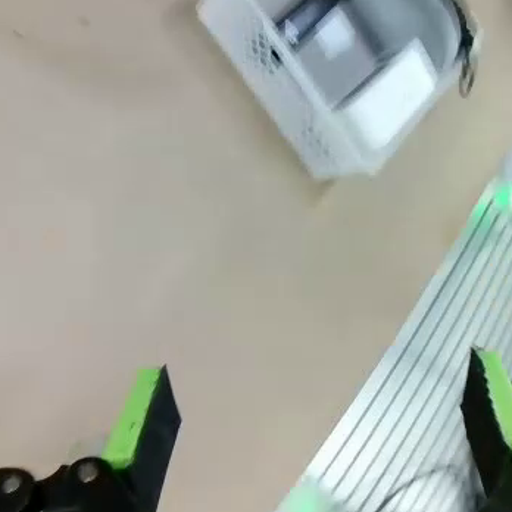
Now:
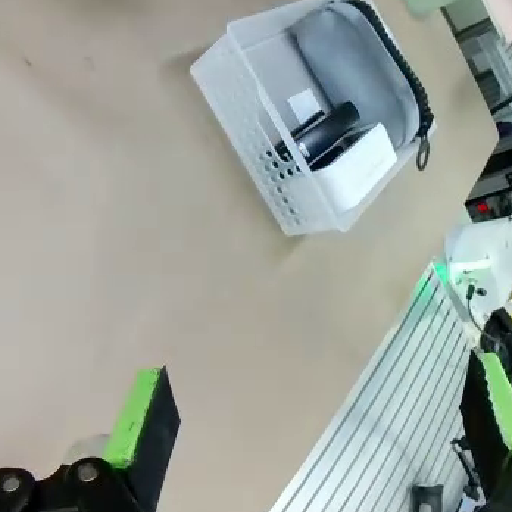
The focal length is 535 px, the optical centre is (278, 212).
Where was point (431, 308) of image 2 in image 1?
[492, 236]
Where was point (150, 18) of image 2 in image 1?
out of view
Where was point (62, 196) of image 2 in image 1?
[61, 165]
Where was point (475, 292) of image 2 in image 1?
out of view
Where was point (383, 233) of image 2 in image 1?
[428, 165]
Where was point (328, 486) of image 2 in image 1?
[381, 430]
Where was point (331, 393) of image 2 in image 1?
[372, 344]
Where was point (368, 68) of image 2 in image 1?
out of view
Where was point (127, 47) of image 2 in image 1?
out of view
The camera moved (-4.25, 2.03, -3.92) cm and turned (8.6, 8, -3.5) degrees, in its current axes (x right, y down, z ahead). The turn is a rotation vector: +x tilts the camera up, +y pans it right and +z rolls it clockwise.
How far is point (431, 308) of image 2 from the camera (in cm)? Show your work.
Match in image 1: (492, 236)
Lens distortion: too large to triangulate
Depth by eye ~ 96.5 cm
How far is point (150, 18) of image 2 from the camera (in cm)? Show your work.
Match in image 1: out of view, so can't triangulate
Depth by eye ~ 47.7 cm
